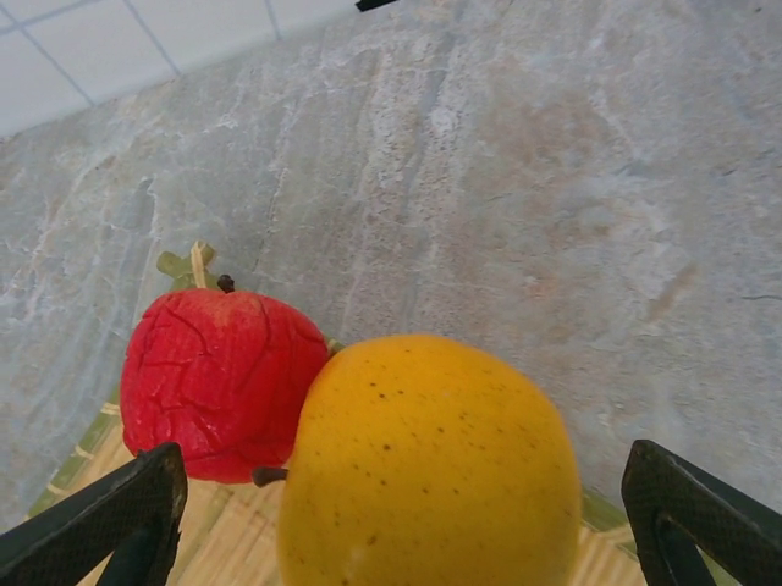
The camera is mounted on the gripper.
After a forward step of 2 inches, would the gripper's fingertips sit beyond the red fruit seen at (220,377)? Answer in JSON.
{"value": true}
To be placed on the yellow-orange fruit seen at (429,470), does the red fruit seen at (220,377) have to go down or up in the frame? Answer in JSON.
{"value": "down"}
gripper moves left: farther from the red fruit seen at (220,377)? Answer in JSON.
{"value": false}
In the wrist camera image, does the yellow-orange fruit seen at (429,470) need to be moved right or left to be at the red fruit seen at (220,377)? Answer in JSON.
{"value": "left"}
